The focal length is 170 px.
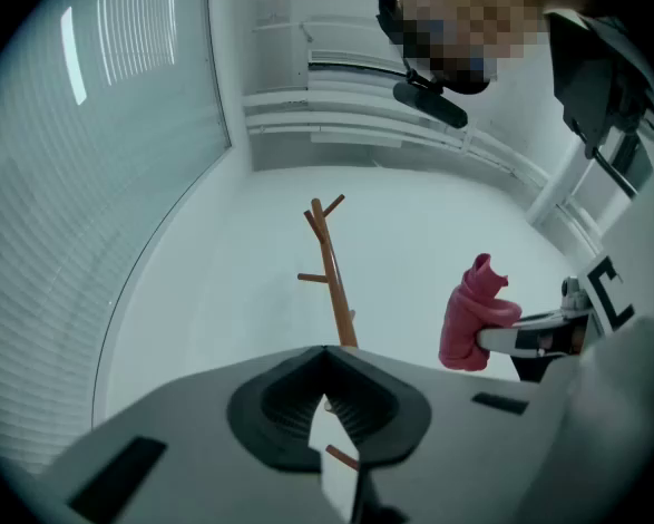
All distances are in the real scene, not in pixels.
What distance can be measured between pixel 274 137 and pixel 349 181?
2.727ft

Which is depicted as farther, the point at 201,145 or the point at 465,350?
the point at 201,145

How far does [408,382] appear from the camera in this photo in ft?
0.197

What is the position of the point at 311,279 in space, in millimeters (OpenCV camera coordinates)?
(-37, 41, 395)

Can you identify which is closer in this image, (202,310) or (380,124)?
(202,310)

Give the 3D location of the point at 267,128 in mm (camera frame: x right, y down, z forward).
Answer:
(-427, -987, 1014)

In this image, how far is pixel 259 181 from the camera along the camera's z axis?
109.0 cm

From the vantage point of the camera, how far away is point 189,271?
0.510m

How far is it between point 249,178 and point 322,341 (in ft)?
3.974

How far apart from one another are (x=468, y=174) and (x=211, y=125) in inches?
90.09

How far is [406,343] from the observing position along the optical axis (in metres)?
0.485

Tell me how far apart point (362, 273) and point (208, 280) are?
62.2 cm

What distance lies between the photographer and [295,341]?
48.7 centimetres

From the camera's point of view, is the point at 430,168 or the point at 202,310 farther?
the point at 430,168

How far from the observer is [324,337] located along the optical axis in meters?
0.500

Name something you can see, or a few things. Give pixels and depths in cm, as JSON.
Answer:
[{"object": "cloth", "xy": [472, 314], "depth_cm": 14.8}, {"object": "pole", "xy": [333, 272], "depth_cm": 36.4}]

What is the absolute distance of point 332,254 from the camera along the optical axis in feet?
1.290

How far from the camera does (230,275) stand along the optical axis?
618 mm
